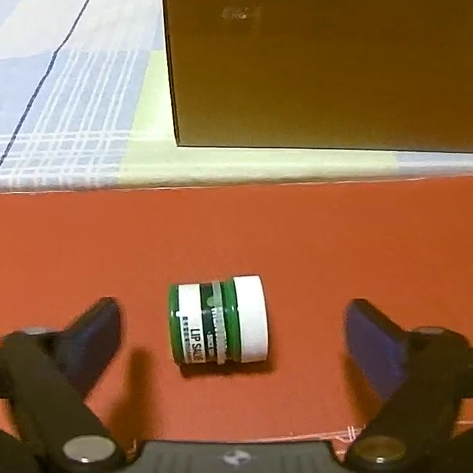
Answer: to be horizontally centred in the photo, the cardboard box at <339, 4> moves left.
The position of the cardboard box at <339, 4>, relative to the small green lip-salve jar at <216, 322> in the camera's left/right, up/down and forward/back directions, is 0.05 meters to the right, 0.13 meters up and 0.05 meters forward.
